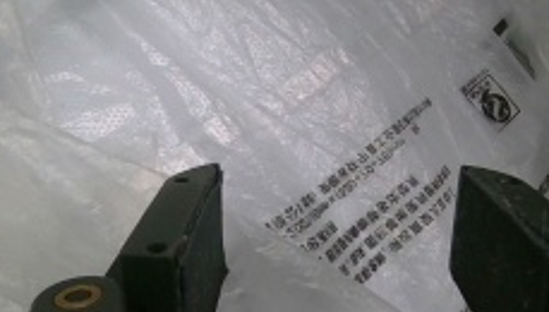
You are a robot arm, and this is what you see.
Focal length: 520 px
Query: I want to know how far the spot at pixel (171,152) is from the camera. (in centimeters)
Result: It's roughly 13.8 centimeters from the lens.
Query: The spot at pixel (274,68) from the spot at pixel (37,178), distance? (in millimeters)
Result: Just about 78 millimeters.
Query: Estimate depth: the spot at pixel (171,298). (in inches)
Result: Looks like 2.8 inches.
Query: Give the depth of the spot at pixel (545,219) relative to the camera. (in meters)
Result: About 0.081 meters from the camera.
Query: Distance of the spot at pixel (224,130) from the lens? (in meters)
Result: Approximately 0.148 meters.
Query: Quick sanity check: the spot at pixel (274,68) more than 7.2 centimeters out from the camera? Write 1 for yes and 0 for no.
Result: 1
